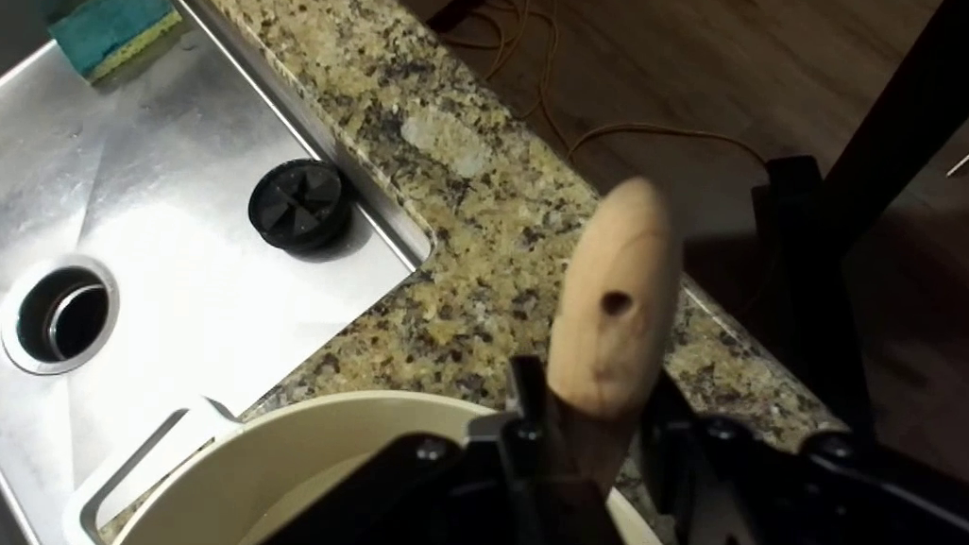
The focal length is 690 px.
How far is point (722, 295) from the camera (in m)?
1.217
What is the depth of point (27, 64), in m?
0.691
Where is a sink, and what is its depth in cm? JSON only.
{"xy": [167, 236], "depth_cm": 62.5}
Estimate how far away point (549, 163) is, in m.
0.406
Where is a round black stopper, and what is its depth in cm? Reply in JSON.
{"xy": [299, 206], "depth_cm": 57.6}
